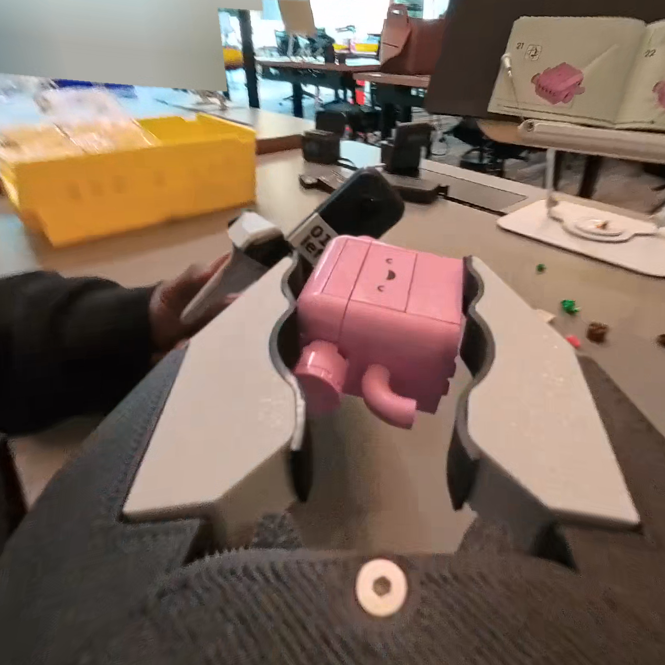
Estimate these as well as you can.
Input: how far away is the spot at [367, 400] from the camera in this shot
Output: Estimated at 119mm.
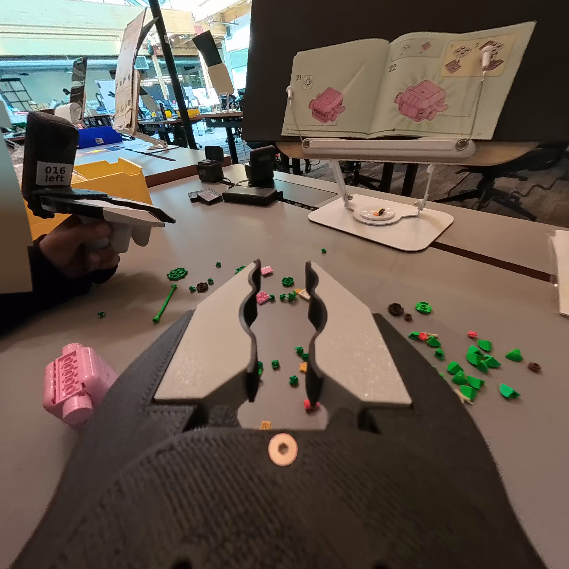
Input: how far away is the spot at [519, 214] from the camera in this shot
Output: Estimated at 1852mm.
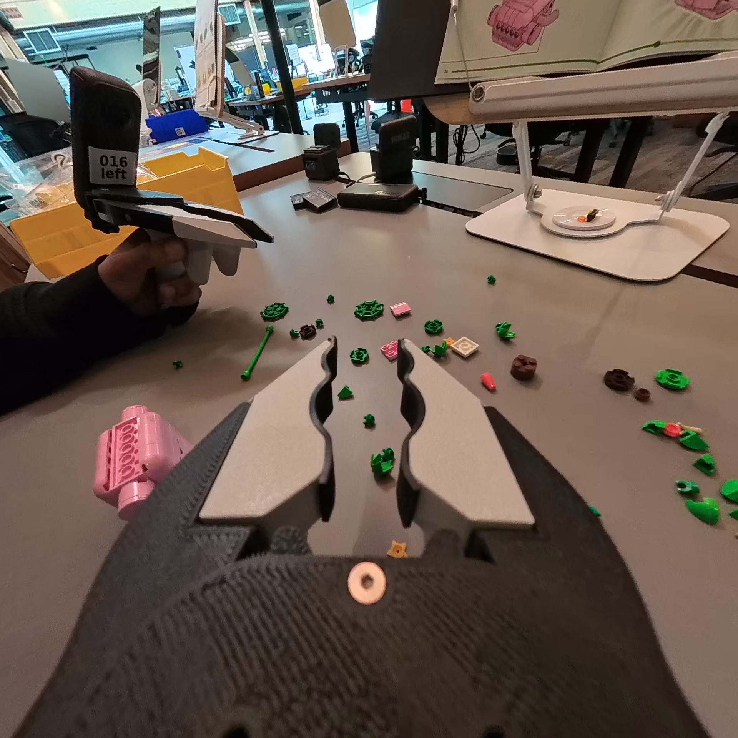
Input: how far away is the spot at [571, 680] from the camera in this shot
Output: Estimated at 41mm.
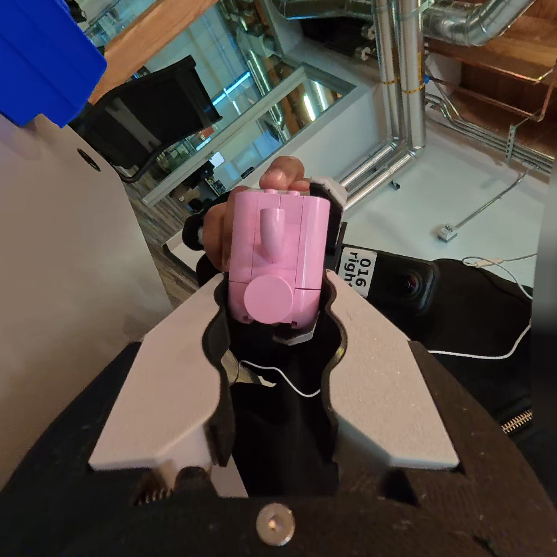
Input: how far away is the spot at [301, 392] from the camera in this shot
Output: Estimated at 331mm.
